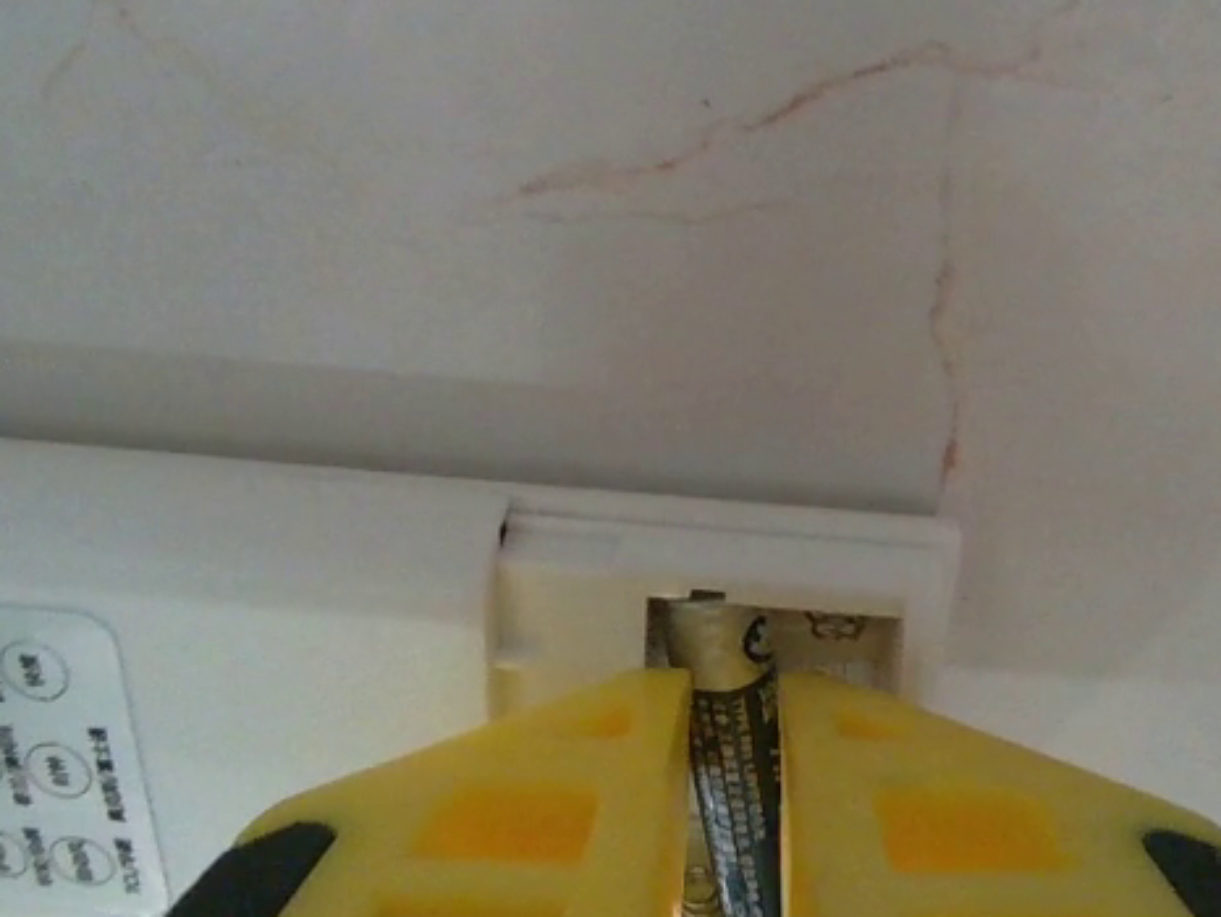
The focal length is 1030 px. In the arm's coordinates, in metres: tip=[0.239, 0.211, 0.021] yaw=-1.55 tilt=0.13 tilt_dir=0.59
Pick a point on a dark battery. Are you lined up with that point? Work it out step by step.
Dark battery: at (740, 821)
Spot straight below the gripper: (735, 716)
Offset right in the picture ≈ 0.000 m
Offset up in the picture ≈ -0.007 m
Picture right, in the arm's axes = (cos(yaw), sin(yaw)) = (cos(-1.55), sin(-1.55)) = (0.021, -1.000)
Picture up, in the arm's axes = (-sin(yaw), cos(yaw)) = (1.000, 0.021)
Move = offset right × picture right + offset up × picture up = 0.000 × (0.021, -1.000) + (-0.007) × (1.000, 0.021) = (-0.007, 0.000) m
Goal = tip + move = (0.239, 0.211) + (-0.007, 0.000) = (0.232, 0.211) m
Distance to move = √((-0.007)² + 0.000²) = 0.007 m
Lined up (within 0.02 m)? 0.007 < 0.02, so yes
